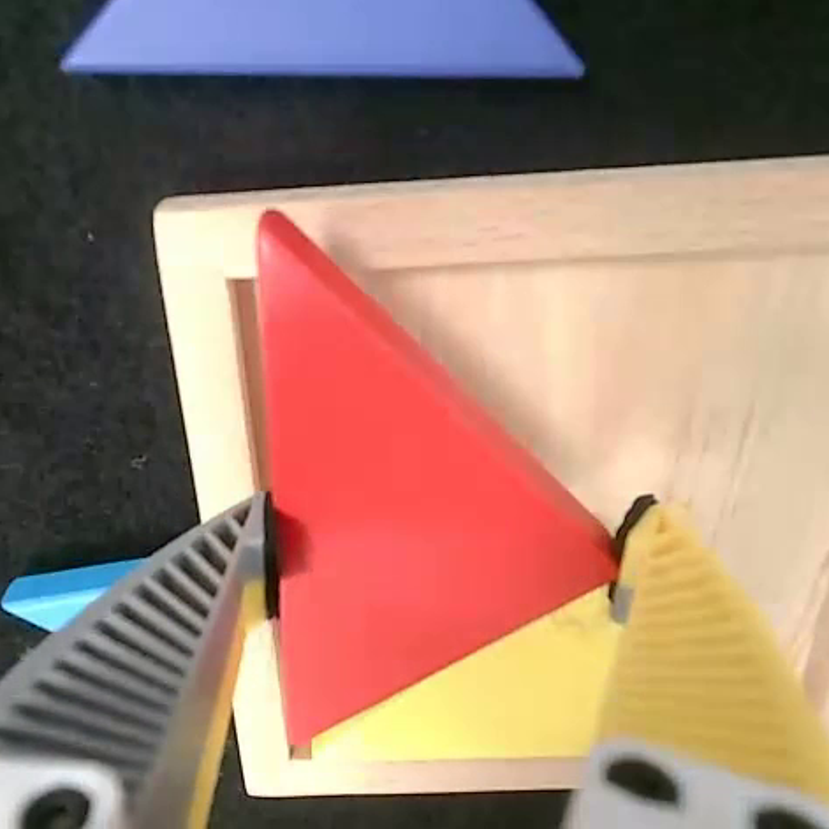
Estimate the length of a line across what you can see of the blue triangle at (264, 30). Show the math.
Actual size ≈ 5.8 cm
Edge pixels: (87, 30), (557, 30)
Apparent size = 557 − 87 = 470 px
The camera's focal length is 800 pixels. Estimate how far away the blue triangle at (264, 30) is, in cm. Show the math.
Depth = focal length × actual size / apparent size = 800 × 5.8 / 470 = 9.9 cm
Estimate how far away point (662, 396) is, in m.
0.122
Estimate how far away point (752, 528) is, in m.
0.132
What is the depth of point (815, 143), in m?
0.108
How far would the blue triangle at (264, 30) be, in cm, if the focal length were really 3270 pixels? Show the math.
Depth = focal length × actual size / apparent size = 3270 × 5.8 / 470 = 40.4 cm
